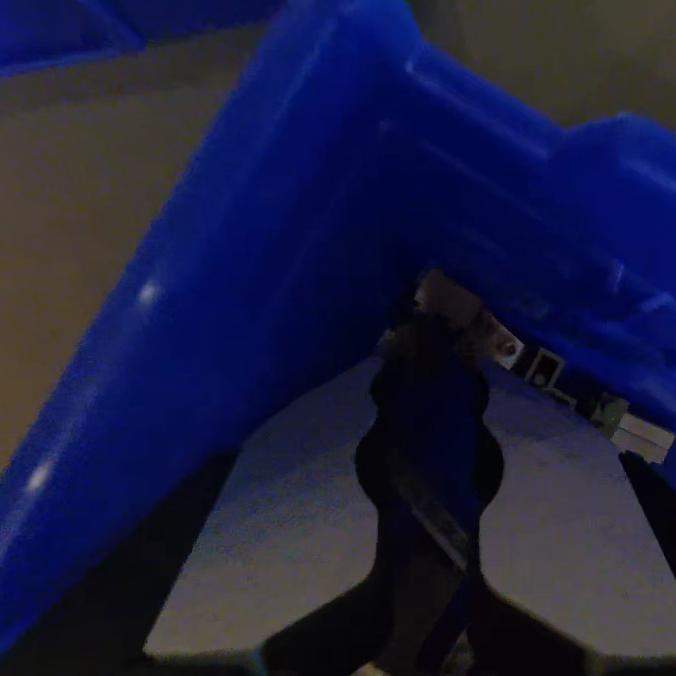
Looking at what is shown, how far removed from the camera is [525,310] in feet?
0.404

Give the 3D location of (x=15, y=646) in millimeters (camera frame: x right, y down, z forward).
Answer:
(-37, 37, 67)

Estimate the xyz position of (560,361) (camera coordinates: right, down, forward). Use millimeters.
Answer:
(63, 7, 141)

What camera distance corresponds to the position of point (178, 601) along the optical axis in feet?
0.228

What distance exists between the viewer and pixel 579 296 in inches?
3.72

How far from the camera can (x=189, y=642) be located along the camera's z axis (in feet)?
0.209

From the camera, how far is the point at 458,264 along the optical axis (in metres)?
0.123

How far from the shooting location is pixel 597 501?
0.076 m

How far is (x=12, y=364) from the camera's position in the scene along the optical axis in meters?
0.185

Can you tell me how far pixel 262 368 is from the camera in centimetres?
9.8

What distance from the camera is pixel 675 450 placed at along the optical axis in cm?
13.8

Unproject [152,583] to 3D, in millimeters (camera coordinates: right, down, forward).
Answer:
(-23, 32, 73)
